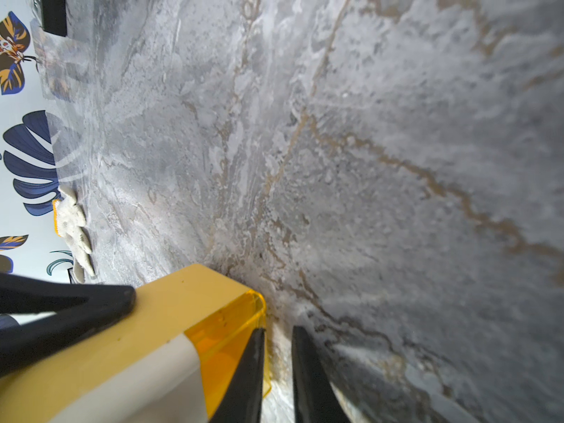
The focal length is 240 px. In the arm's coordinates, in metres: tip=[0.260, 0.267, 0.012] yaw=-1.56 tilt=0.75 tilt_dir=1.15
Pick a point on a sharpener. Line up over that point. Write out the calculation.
Sharpener: at (172, 307)
Going straight down, the gripper lands at: (291, 334)
Offset right in the picture ≈ -0.041 m
Offset up in the picture ≈ 0.009 m
Picture right, in the arm's axes = (cos(yaw), sin(yaw)) = (cos(-1.56), sin(-1.56)) = (0.011, -1.000)
Picture up, in the arm's axes = (-sin(yaw), cos(yaw)) = (1.000, 0.011)
Move = offset right * picture right + offset up * picture up = -0.041 * (0.011, -1.000) + 0.009 * (1.000, 0.011) = (0.009, 0.041) m
Target = tip + move = (0.260, 0.267) + (0.009, 0.041) = (0.269, 0.308) m
Length of the move = sqrt(0.009^2 + 0.041^2) = 0.042 m
Lined up to begin with (within 0.02 m)? 0.042 >= 0.02, so no
